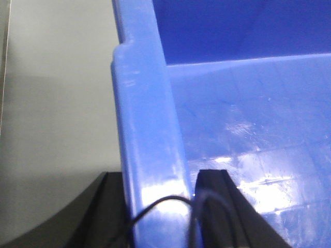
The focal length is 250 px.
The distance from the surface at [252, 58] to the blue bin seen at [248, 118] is 82 mm.
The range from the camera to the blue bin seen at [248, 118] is 296 mm.
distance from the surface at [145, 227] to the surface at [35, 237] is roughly 33 mm
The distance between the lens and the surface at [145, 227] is 83 mm.
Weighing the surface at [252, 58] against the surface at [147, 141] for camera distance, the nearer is the surface at [147, 141].
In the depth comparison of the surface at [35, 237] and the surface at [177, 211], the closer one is the surface at [35, 237].
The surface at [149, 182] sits 89 mm from the camera.
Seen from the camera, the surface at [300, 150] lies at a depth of 296 mm.
